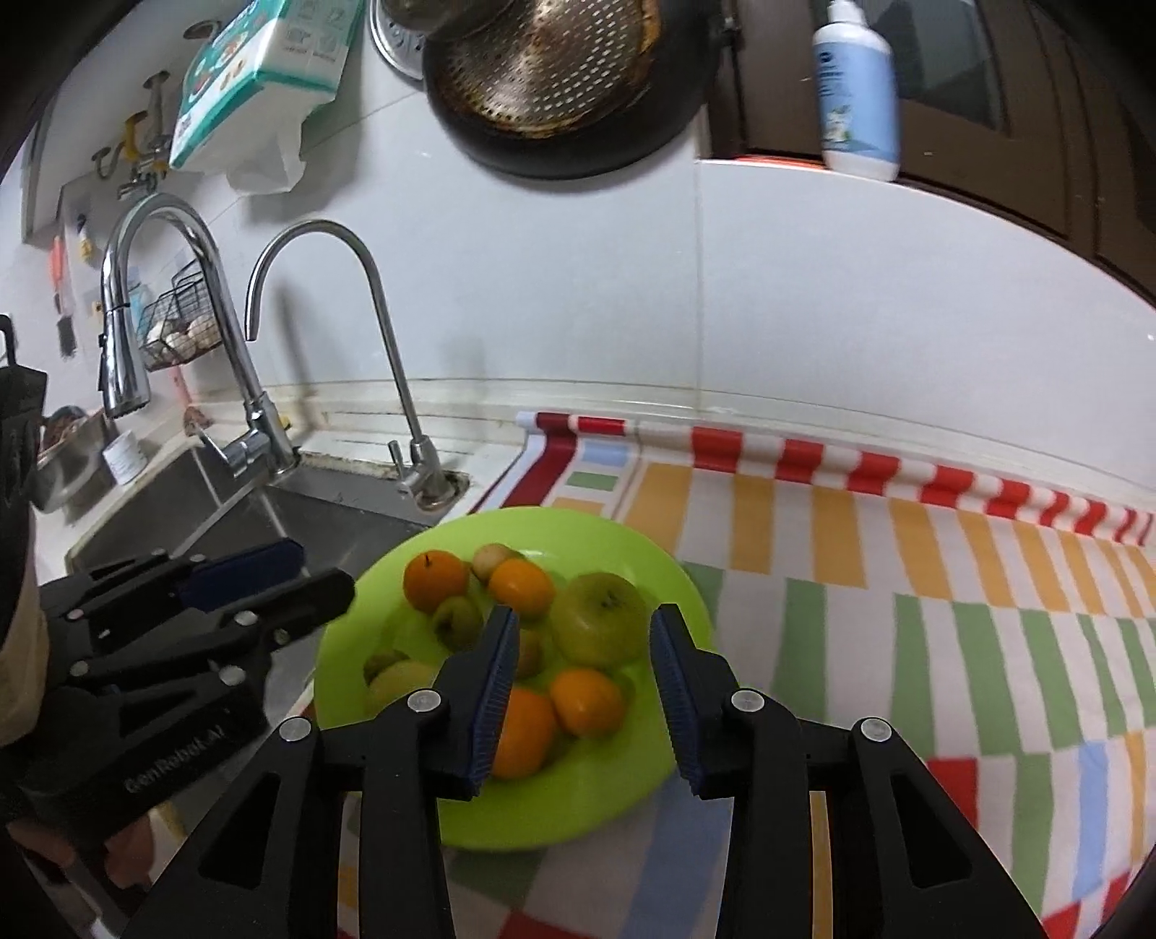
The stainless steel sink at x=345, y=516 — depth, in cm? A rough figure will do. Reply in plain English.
It's about 39 centimetres away.
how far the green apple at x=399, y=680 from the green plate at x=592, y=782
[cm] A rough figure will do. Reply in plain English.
Approximately 9 centimetres.
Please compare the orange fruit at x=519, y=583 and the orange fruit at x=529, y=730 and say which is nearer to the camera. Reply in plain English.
It looks like the orange fruit at x=529, y=730 is nearer.
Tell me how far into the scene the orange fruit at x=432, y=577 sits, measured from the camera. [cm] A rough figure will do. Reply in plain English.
24 centimetres or so.
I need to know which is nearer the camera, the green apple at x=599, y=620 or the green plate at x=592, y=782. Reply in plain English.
Pretty sure it's the green plate.
